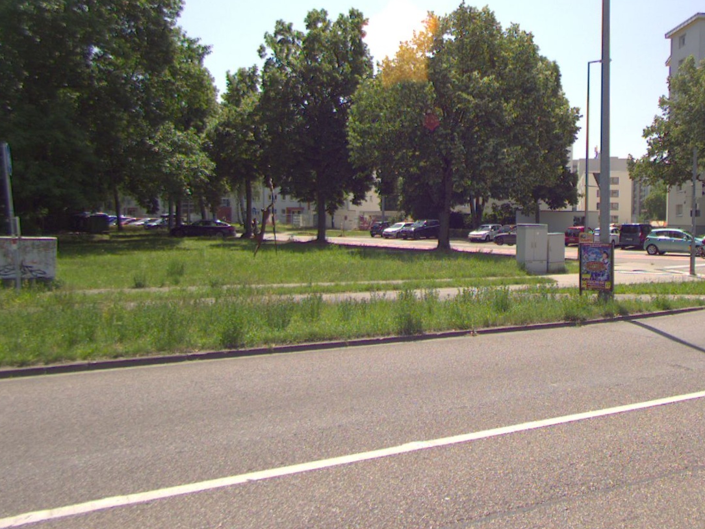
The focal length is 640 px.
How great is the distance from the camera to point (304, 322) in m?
9.06

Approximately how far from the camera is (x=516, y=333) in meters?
9.01

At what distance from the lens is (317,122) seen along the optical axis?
36.8 metres

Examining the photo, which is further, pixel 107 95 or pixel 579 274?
pixel 107 95

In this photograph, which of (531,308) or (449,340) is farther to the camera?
(531,308)

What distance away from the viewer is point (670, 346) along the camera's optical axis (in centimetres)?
784

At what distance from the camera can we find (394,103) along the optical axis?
102 feet

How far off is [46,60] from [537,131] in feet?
85.9

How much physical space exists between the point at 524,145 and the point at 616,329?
2130 cm

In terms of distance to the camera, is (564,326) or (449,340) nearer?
(449,340)

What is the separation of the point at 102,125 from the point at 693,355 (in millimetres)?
35392

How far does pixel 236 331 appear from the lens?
8.30 meters

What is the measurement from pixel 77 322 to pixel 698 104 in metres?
57.6

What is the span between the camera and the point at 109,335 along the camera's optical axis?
27.4 feet

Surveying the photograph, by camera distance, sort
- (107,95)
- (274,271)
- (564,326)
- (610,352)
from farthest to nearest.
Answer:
(107,95) → (274,271) → (564,326) → (610,352)

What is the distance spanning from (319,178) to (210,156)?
1044 cm

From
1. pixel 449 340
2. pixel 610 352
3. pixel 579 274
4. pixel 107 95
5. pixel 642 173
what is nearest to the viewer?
pixel 610 352

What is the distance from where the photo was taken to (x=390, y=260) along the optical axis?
2214cm

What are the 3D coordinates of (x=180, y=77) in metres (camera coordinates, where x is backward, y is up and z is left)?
(-38.97, 10.70, 10.07)

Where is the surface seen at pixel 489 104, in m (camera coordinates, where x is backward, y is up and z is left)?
(-26.81, 6.61, -5.92)

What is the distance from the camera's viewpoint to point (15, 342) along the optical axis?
7.79 metres

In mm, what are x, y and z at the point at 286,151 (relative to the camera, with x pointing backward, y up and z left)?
(-36066, 6048, 3569)

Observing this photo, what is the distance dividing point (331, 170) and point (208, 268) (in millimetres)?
19631
